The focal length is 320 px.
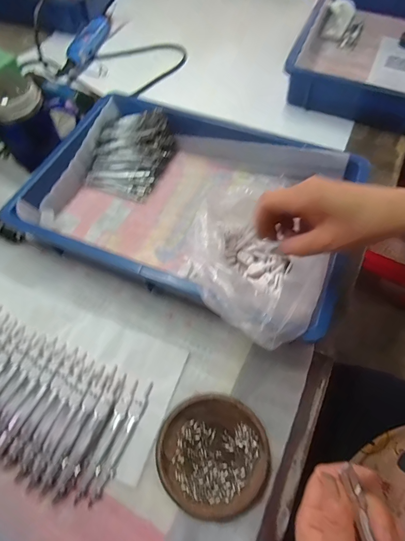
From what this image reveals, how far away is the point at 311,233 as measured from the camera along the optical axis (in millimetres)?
288

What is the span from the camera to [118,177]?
0.524 meters

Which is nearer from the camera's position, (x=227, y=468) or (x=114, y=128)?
(x=227, y=468)

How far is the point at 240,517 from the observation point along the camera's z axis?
0.318 m

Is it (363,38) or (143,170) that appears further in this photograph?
(363,38)

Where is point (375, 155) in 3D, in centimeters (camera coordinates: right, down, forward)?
(30.0, -19.9, 56.2)

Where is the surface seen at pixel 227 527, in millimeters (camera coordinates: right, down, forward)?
(24, 249, 313)

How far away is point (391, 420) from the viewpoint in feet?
1.771

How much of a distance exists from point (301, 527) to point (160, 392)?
0.618 ft

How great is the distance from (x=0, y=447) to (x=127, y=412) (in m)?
0.141

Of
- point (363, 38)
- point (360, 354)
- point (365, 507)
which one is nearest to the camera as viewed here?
point (365, 507)

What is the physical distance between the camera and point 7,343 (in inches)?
15.86

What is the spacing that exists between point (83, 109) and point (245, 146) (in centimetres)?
35.2

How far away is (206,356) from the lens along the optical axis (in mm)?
398

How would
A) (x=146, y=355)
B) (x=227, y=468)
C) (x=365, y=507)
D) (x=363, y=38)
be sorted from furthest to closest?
(x=363, y=38), (x=146, y=355), (x=227, y=468), (x=365, y=507)

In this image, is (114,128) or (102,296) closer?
(102,296)

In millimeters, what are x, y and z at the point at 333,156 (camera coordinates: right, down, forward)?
(187, -162, 461)

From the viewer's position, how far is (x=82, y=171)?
0.516m

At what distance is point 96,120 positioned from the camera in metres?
0.522

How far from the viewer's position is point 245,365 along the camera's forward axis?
387 millimetres

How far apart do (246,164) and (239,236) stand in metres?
0.145

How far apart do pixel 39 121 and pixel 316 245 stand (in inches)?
18.08

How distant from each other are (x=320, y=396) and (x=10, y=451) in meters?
0.353
